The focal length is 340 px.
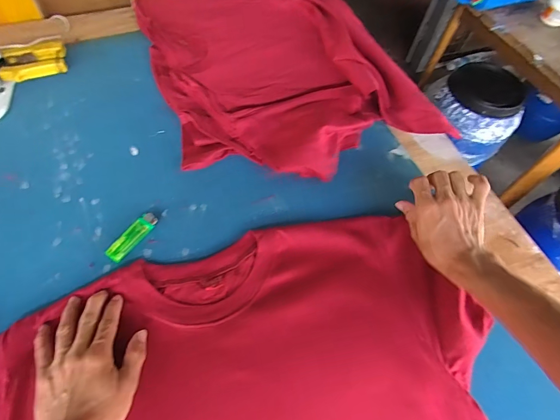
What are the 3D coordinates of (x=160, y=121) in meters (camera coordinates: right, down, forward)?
(-0.202, -0.150, 0.575)

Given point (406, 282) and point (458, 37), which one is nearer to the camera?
point (406, 282)

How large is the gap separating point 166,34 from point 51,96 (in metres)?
0.24

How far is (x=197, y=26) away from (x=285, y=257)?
0.51m

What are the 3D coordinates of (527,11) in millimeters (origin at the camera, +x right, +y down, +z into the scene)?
(757, -609, 1070)

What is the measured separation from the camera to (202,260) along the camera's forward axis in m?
0.47

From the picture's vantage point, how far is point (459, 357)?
0.41m

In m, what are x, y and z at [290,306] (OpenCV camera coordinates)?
(0.013, 0.121, 0.430)

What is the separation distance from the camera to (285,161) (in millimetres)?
519

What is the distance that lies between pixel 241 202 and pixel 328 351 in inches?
9.39

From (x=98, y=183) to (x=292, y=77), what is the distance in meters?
0.38

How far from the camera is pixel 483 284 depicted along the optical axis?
381 millimetres

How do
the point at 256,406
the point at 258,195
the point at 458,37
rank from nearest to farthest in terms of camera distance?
the point at 256,406 → the point at 258,195 → the point at 458,37

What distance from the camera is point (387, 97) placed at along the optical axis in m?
0.60

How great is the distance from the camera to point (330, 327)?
42.1cm

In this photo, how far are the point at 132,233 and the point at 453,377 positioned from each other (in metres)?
0.44

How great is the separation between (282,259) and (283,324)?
0.08 m

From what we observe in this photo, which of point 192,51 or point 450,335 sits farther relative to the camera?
point 192,51

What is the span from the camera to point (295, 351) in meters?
0.41

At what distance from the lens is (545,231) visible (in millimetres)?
1048

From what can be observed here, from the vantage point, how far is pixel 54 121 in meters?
0.56

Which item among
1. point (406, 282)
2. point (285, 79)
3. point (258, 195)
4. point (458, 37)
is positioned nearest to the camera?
point (406, 282)

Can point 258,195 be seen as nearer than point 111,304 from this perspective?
No
